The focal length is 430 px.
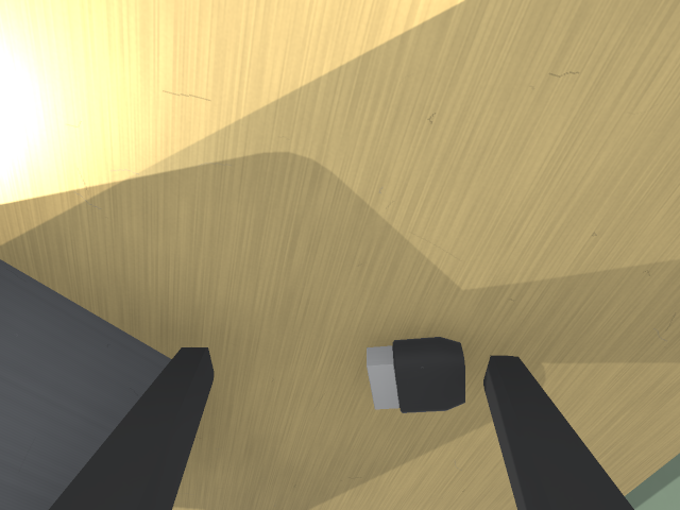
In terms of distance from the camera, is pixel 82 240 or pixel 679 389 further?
pixel 679 389

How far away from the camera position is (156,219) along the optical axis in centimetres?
11.6

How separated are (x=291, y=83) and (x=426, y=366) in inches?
3.35

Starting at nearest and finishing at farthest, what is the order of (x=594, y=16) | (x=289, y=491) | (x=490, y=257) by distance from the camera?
(x=594, y=16) → (x=490, y=257) → (x=289, y=491)

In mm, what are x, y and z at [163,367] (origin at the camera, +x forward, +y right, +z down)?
(143, -59, 37)

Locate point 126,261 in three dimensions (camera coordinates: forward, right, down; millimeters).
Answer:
(124, -62, 2)

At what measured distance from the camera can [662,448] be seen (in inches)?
6.34

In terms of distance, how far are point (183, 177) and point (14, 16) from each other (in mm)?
45

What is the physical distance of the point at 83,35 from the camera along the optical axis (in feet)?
0.298

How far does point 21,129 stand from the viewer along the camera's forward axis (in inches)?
4.06

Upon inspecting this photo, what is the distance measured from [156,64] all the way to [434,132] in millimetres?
63

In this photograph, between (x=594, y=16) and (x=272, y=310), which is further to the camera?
(x=272, y=310)

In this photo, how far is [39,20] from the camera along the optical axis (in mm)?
90

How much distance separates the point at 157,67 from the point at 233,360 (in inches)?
3.66

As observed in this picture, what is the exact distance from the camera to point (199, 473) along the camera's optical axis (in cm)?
18.9

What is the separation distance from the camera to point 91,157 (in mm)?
106

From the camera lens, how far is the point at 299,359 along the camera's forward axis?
14.4 centimetres

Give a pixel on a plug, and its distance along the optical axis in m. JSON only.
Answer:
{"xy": [418, 375], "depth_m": 0.128}
